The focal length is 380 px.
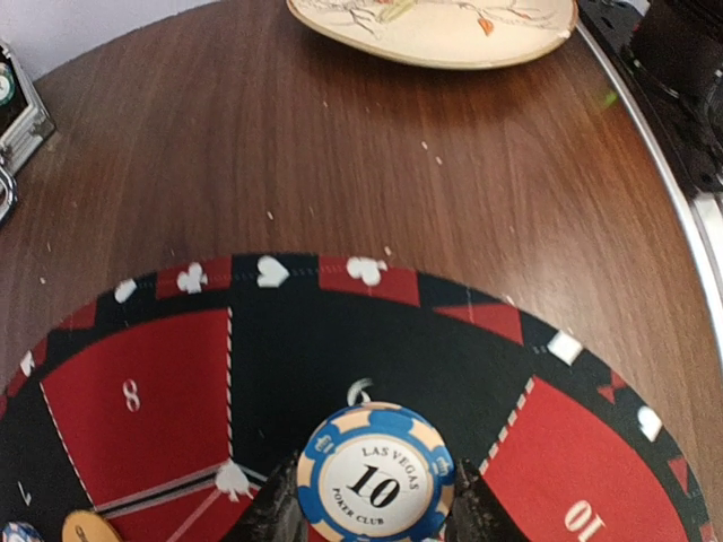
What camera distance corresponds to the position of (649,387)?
0.141m

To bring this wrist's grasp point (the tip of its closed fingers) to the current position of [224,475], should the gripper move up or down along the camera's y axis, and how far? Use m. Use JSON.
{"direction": "down", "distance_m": 0.030}

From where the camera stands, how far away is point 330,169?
0.185 metres

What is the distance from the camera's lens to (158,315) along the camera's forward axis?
6.45 inches

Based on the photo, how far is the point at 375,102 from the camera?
0.198 meters

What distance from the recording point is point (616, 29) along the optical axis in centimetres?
20.7

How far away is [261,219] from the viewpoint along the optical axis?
0.178m

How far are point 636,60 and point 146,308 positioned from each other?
33.1 centimetres

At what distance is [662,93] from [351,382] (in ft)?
0.846

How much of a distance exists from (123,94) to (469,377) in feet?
0.990

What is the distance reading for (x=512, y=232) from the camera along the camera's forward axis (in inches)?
6.64

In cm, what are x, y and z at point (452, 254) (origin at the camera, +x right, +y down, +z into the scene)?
(3.6, -1.2, 16.7)

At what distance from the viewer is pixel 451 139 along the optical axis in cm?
18.7

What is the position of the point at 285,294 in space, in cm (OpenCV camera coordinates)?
(-3.8, 0.5, 16.3)

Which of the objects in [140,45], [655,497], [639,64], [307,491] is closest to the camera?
[307,491]

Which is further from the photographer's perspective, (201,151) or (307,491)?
(201,151)

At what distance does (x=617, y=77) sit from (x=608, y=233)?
0.427 ft

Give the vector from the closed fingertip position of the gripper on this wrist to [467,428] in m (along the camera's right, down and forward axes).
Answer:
(0.037, 0.006, 0.049)

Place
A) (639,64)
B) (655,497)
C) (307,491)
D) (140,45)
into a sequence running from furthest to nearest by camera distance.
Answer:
(140,45) → (639,64) → (655,497) → (307,491)

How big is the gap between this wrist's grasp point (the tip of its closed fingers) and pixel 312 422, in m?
0.059

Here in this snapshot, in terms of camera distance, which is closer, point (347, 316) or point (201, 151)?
point (347, 316)

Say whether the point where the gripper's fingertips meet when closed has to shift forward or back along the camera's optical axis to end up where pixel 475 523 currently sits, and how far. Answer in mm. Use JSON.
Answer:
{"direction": "back", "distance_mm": 31}

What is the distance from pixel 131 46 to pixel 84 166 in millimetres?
135

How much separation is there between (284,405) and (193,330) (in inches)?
2.17

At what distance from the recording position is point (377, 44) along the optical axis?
0.186m

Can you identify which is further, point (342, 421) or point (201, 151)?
point (201, 151)

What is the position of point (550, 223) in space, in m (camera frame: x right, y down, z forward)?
(0.086, -0.029, 0.169)
